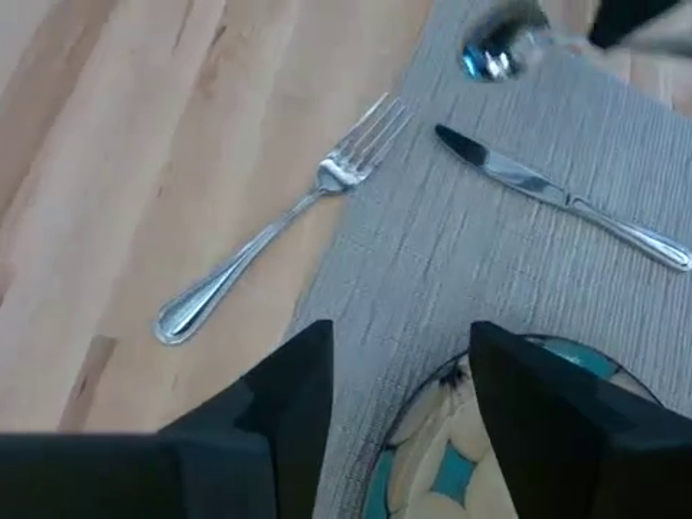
The distance between the lens and the fork seen at (286, 216) is 11.0 inches.
The distance between the lens and the surface at (189, 120) is 11.1 inches.
The distance between the lens and the surface at (104, 43) is 11.1 inches.
The distance between the lens and the surface at (101, 81) is 10.9 inches.
The distance between the lens and the surface at (123, 196) is 10.3 inches.
